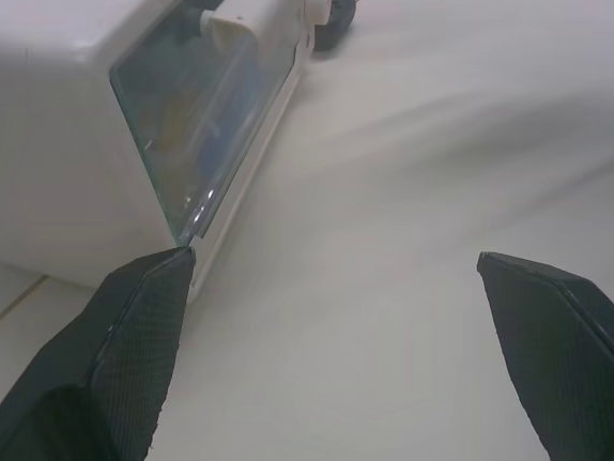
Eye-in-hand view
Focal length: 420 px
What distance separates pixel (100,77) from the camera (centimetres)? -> I'd estimate 13.0 centimetres.
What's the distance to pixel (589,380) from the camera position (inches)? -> 2.5 inches.
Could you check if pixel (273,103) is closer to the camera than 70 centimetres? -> Yes.
